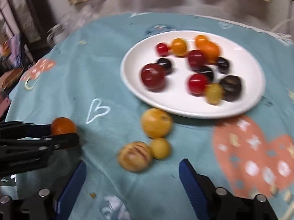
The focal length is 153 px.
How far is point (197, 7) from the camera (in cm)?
71.4
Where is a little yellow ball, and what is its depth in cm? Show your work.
Pixel: (160, 148)
Edge pixels: (157, 138), (164, 159)
Apparent span = √((164 - 157)² + (159 - 138)²) = 22 px
Real span ≈ 2.5 cm
Depth = focal length × real span / apparent span = 153 × 2.5 / 22 = 17.4 cm
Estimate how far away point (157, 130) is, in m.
0.179
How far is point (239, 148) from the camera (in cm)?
15.7
